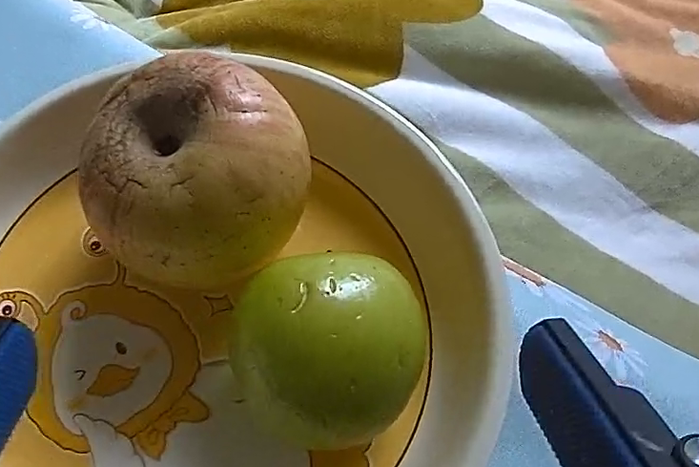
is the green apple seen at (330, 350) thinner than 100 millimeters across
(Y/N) Y.
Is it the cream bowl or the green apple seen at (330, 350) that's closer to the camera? The green apple.
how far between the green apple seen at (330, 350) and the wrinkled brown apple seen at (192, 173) 58 millimeters.
